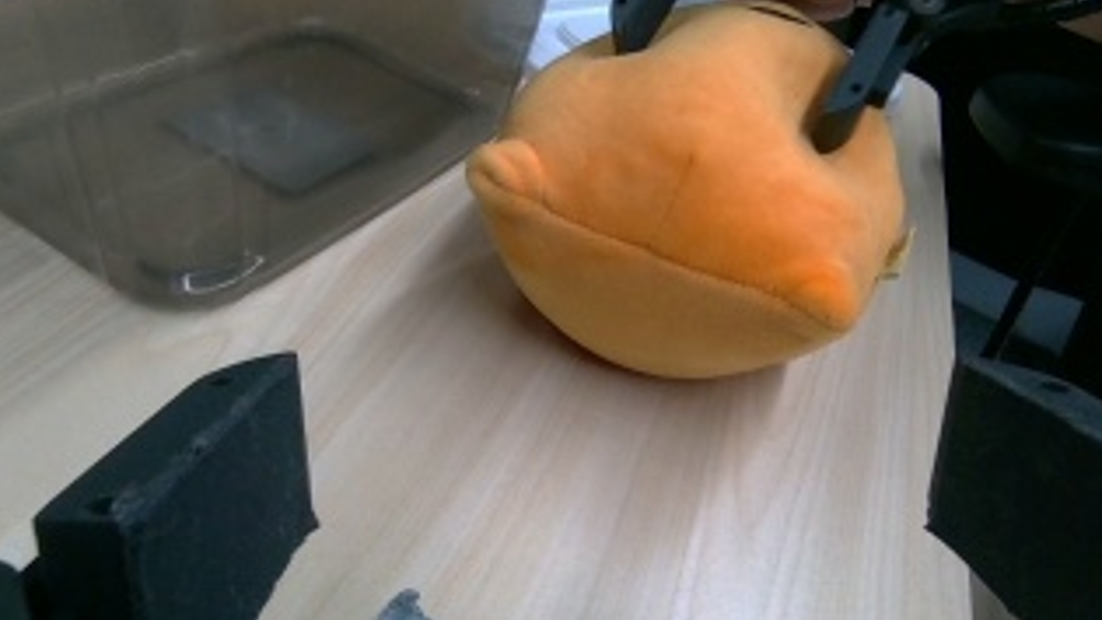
Prompt: Identify the plush toy and give its position relative to the camera as x, y, z in cm, using the axes x forward, y left, z up.
Response: (19.8, -3.8, 2.5)

